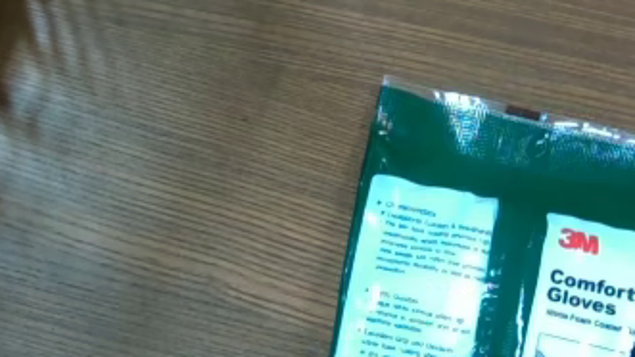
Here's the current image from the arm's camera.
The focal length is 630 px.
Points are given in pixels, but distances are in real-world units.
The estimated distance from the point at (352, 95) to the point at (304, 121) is 2.5 cm.
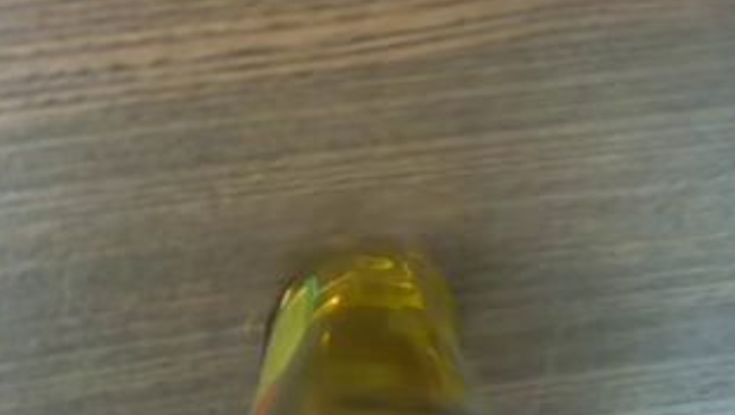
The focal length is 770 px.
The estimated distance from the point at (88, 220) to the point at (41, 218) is 1.1 cm.
